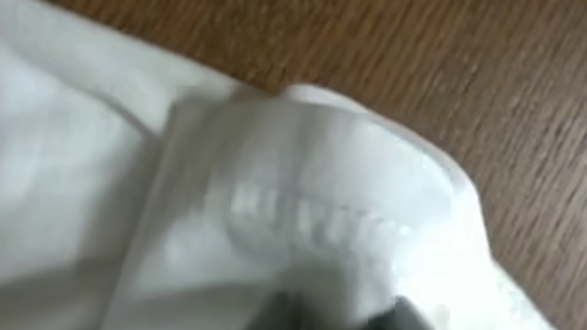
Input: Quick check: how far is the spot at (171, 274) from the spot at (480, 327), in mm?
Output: 62
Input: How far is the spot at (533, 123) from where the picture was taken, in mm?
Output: 123
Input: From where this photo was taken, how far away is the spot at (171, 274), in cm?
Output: 11.3
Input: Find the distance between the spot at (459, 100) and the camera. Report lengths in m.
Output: 0.123
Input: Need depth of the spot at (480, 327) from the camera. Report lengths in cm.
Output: 11.3
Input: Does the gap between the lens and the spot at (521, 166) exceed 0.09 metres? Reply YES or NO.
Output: YES
